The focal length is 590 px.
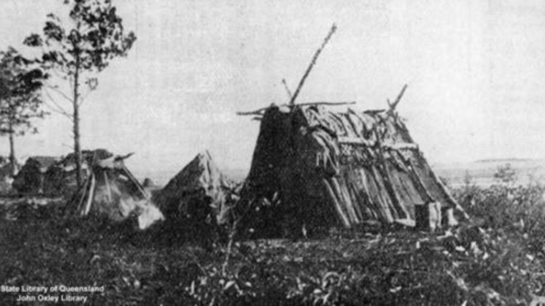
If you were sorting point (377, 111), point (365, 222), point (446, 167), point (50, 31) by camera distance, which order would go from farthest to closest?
point (446, 167) → point (50, 31) → point (377, 111) → point (365, 222)

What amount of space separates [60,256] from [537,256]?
277 inches

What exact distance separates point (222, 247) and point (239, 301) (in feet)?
9.28

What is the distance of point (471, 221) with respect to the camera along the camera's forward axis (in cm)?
1142

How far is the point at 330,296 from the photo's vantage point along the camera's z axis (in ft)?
20.7

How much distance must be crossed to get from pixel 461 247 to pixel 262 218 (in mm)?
4840

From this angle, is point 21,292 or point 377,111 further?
point 377,111

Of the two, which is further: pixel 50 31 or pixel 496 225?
pixel 50 31

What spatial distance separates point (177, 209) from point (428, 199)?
539cm

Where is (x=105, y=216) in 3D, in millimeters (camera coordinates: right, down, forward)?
(-3622, 1383, 12750)

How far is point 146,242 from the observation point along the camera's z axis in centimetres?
1092

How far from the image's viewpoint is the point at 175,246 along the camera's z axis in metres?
10.5

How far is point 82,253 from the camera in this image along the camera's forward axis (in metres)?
9.62

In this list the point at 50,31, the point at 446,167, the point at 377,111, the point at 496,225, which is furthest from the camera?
the point at 446,167

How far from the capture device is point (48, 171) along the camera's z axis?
28484 millimetres

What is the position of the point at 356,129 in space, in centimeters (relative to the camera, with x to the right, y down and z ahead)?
(174, -48, 1211)

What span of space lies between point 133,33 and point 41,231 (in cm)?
1047

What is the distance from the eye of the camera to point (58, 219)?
12680mm

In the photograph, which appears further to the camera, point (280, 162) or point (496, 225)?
point (280, 162)

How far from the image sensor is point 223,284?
6.73 meters

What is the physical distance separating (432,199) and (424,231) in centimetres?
209

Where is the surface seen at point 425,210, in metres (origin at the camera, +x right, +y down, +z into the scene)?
(2.83, 1.06, 10.81)

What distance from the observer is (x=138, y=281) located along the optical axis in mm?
7430
